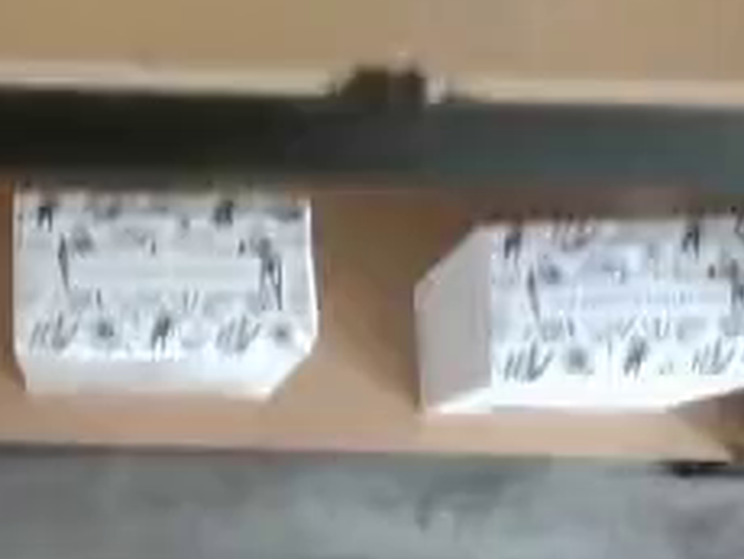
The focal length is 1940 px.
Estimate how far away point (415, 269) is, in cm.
97.4
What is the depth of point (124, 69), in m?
0.316
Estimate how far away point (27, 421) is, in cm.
96.2
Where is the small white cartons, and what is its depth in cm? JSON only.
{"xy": [163, 295], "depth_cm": 79.1}
